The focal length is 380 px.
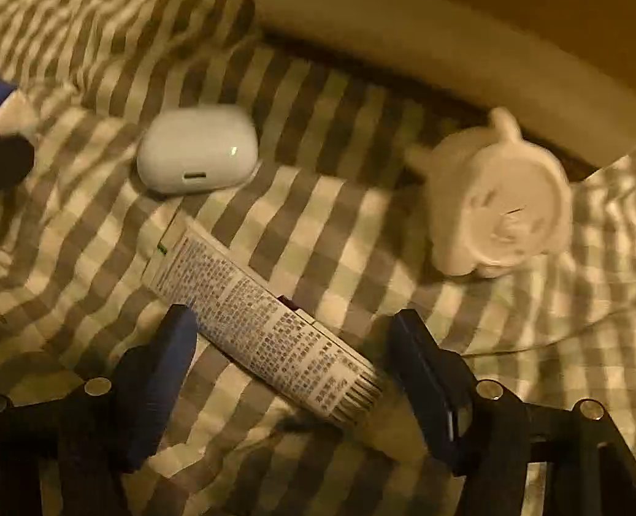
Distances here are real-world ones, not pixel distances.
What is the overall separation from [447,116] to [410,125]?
0.061 feet

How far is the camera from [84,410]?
0.07 meters

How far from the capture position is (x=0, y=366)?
8.1cm

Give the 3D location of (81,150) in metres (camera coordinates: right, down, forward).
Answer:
(-0.104, -0.045, 0.139)

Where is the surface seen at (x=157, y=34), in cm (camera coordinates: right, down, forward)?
(-8.8, -12.1, 16.8)

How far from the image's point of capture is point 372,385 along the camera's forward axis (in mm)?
103

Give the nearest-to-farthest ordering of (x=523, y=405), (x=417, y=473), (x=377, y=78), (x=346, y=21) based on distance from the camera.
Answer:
(x=523, y=405) → (x=417, y=473) → (x=346, y=21) → (x=377, y=78)

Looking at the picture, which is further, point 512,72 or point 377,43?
point 377,43

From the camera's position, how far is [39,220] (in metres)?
0.12

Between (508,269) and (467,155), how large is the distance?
40 millimetres

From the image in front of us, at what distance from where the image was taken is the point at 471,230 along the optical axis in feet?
0.35

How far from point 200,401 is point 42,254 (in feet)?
0.29

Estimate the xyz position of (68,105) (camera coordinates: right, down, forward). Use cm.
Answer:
(-11.7, -6.9, 13.9)

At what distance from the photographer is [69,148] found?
13.6 centimetres

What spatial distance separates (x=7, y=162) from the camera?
8.8 cm

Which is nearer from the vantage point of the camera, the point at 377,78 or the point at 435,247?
the point at 435,247

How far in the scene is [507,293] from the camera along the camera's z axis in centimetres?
12.4

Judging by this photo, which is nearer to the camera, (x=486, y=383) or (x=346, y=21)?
(x=486, y=383)

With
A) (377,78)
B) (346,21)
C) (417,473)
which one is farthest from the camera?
(377,78)

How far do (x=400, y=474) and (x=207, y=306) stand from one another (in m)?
0.08

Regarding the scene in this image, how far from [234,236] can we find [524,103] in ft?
0.40

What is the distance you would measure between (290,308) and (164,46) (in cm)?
14.9

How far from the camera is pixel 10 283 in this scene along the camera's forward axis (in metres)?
0.11
